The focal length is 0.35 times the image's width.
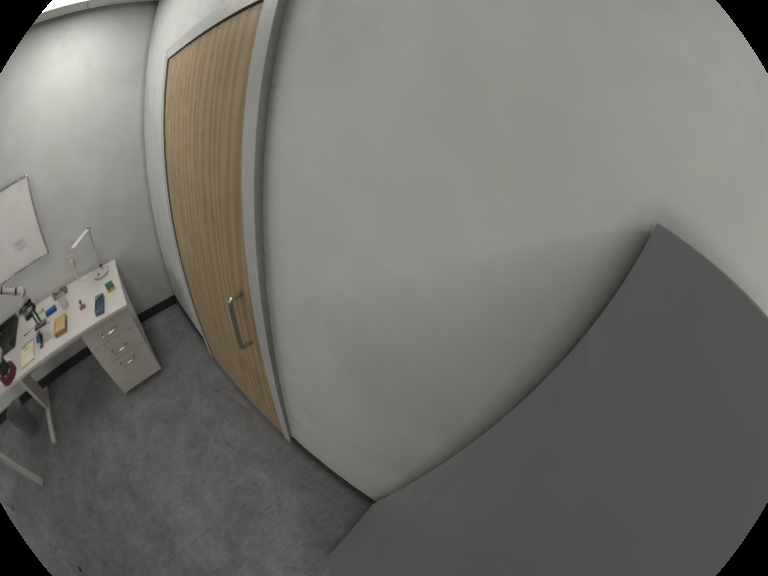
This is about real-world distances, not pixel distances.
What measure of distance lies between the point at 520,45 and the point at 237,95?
574 mm

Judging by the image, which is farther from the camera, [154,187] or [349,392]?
[154,187]

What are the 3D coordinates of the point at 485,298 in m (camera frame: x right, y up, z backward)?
(0.141, -0.015, -0.349)

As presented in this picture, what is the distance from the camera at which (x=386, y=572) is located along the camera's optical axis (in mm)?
264

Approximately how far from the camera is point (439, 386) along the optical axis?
47.5 cm

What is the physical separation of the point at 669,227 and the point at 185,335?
2.71 metres

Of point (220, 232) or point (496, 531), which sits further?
point (220, 232)

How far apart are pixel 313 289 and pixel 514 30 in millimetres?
578

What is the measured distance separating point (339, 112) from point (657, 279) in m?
0.46

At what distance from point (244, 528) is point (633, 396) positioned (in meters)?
1.82

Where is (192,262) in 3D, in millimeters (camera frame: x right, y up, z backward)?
(-949, 126, -1072)

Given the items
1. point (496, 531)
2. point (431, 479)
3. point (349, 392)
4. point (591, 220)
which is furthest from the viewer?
point (349, 392)

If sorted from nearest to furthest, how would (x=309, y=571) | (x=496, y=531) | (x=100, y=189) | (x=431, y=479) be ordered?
(x=496, y=531) → (x=431, y=479) → (x=309, y=571) → (x=100, y=189)

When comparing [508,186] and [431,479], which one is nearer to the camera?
[508,186]

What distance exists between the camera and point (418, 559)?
0.23m

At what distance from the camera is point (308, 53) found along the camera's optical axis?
0.32m

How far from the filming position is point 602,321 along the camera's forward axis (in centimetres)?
23.3

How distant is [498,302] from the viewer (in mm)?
340

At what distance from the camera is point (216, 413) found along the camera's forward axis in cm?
145.1

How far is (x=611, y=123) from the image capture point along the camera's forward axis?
0.546 ft

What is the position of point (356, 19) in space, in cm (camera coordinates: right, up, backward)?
(-4.1, 40.1, -24.9)

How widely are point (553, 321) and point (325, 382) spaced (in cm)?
63.7

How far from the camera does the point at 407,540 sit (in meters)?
0.33
